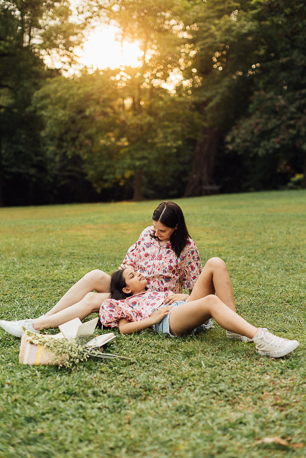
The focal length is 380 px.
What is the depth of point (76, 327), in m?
2.81
